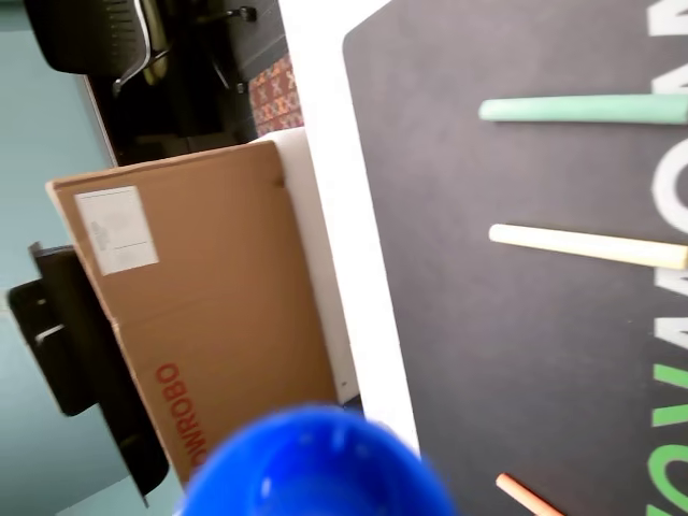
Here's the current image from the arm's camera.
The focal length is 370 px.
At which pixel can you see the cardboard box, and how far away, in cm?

(205, 324), 41.9 cm

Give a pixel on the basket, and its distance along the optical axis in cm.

I can't find the basket in this picture.

